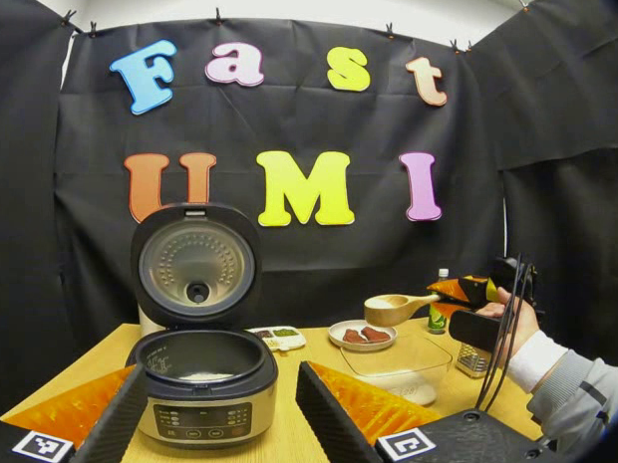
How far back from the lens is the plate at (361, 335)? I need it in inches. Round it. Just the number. 33
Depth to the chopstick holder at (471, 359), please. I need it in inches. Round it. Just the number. 23
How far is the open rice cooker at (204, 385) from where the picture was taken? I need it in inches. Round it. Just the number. 14
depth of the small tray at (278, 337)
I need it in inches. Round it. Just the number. 33
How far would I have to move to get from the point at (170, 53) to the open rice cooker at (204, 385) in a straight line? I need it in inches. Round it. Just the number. 49
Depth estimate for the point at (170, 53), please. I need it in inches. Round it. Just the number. 38
